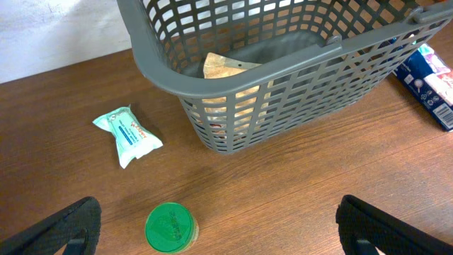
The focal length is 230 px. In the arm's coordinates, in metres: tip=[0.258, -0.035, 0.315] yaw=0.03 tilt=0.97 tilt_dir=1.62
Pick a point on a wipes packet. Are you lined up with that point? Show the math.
Wipes packet: at (137, 142)
Where the gripper would land if it went straight down: (230, 245)
Error right in the picture ≈ -0.179 m
Error up in the picture ≈ 0.173 m
Picture right, in the arm's axes = (cos(yaw), sin(yaw)) = (cos(0.03), sin(0.03)) = (1.000, 0.030)
Picture up, in the arm's axes = (-sin(yaw), cos(yaw)) = (-0.030, 1.000)
Move = error right × picture right + error up × picture up = -0.179 × (1.000, 0.030) + 0.173 × (-0.030, 1.000) = (-0.184, 0.168) m
Goal = tip + move = (0.258, -0.035) + (-0.184, 0.168) = (0.074, 0.133) m
Distance to move = √((-0.184)² + 0.168²) = 0.249 m
Lined up (within 0.02 m)? 0.249 ≥ 0.02, so no
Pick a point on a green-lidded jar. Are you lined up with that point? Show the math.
Green-lidded jar: at (172, 225)
Where the gripper would land if it went straight down: (230, 245)
Error right in the picture ≈ -0.080 m
Error up in the picture ≈ 0.019 m
Picture right, in the arm's axes = (cos(yaw), sin(yaw)) = (cos(0.03), sin(0.03)) = (1.000, 0.030)
Picture up, in the arm's axes = (-sin(yaw), cos(yaw)) = (-0.030, 1.000)
Move = error right × picture right + error up × picture up = -0.080 × (1.000, 0.030) + 0.019 × (-0.030, 1.000) = (-0.081, 0.017) m
Goal = tip + move = (0.258, -0.035) + (-0.081, 0.017) = (0.177, -0.018) m
Distance to move = √((-0.081)² + 0.017²) = 0.083 m
Lined up (within 0.02 m)? 0.083 ≥ 0.02, so no
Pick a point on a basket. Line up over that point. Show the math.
Basket: at (329, 45)
Where the gripper would land if it went straight down: (230, 245)
Error right in the picture ≈ 0.089 m
Error up in the picture ≈ 0.146 m
Picture right, in the arm's axes = (cos(yaw), sin(yaw)) = (cos(0.03), sin(0.03)) = (1.000, 0.030)
Picture up, in the arm's axes = (-sin(yaw), cos(yaw)) = (-0.030, 1.000)
Move = error right × picture right + error up × picture up = 0.089 × (1.000, 0.030) + 0.146 × (-0.030, 1.000) = (0.085, 0.149) m
Goal = tip + move = (0.258, -0.035) + (0.085, 0.149) = (0.343, 0.114) m
Distance to move = √(0.085² + 0.149²) = 0.172 m
Lined up to begin with (within 0.02 m)? 0.172 ≥ 0.02, so no
